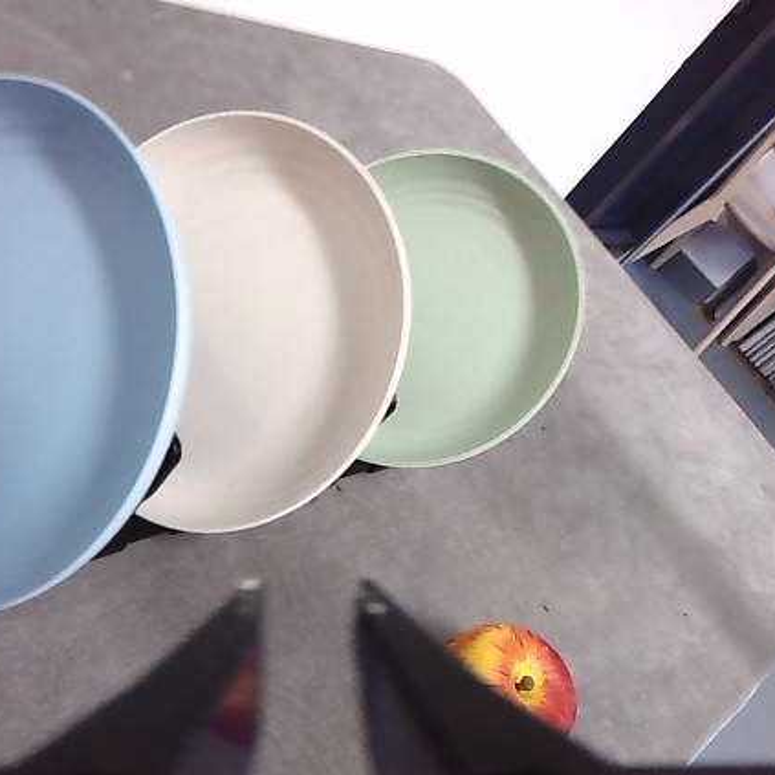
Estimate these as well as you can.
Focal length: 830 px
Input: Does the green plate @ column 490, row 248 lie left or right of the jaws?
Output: From the hand's current position, the green plate is to the right.
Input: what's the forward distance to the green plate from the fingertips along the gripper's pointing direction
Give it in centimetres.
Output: The axial distance from the jaws to the green plate is 42.3 cm.
